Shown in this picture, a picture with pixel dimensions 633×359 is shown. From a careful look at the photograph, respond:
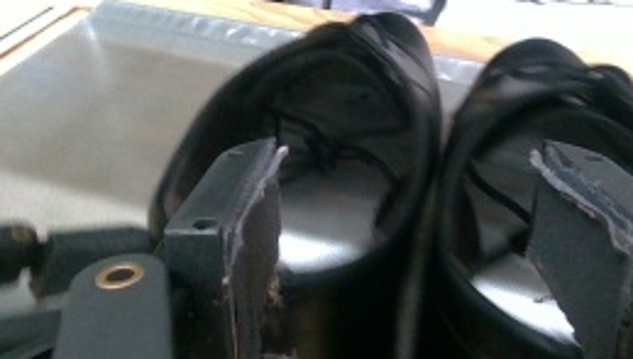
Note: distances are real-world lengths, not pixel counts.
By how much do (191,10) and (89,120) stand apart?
0.146 metres

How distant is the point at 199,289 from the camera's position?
0.073 m

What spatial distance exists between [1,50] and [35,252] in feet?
0.932

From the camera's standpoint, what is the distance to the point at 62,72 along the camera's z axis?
37.0 centimetres

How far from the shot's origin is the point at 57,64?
377 mm

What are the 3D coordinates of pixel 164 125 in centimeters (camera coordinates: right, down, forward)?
(-9.0, -3.3, 32.6)

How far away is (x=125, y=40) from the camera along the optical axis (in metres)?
0.397

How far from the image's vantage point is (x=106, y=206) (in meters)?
0.279

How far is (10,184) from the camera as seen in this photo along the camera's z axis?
0.292 metres

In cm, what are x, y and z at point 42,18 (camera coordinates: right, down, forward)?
(-21.4, -12.7, 42.6)

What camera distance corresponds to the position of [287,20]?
1.356ft

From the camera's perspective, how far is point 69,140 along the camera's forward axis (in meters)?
0.317

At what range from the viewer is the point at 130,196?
284 millimetres

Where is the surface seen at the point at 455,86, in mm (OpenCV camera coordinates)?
(93, -62, 346)
